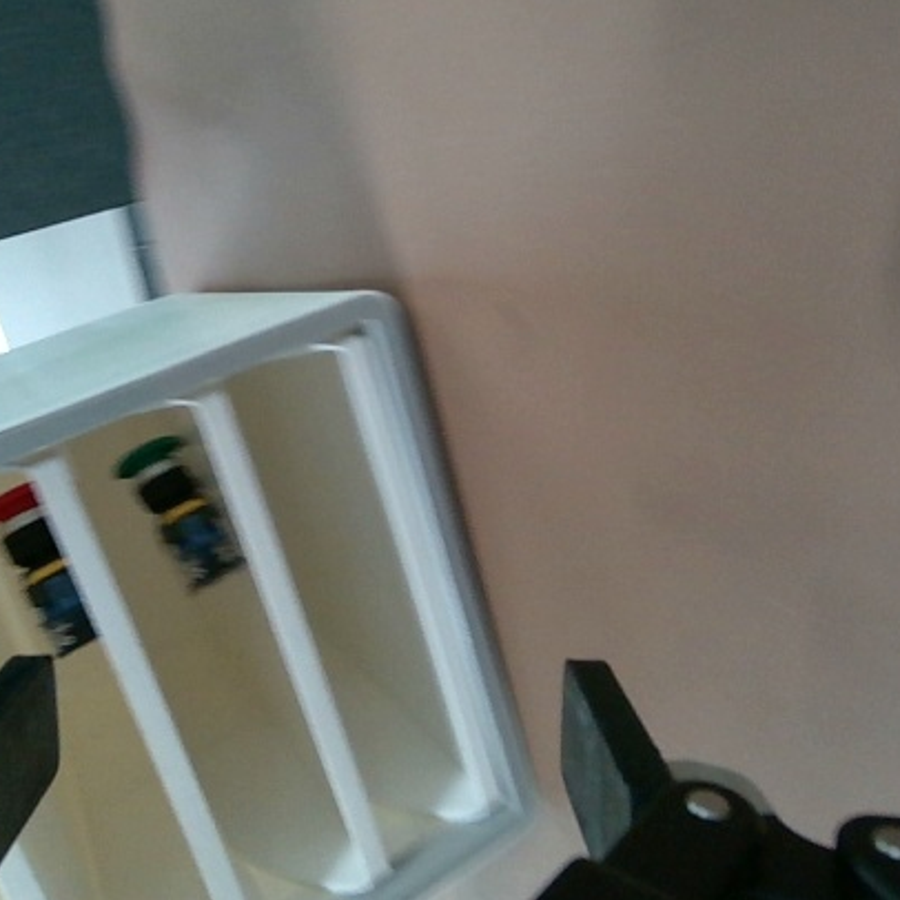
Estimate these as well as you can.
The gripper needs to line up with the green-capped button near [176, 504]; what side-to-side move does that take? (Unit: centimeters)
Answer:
Left by 8.5 cm.
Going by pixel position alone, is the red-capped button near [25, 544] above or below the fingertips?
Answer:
Above.
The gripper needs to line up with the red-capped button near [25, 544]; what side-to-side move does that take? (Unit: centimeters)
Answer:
Left by 14.0 cm.
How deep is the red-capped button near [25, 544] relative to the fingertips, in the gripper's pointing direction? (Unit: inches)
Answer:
About 8.4 in.
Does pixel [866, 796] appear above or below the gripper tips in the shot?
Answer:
Below.
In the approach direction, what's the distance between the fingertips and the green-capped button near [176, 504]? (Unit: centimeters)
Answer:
About 27.0 cm.
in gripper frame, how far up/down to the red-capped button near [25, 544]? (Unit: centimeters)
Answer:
Down by 2.9 cm.
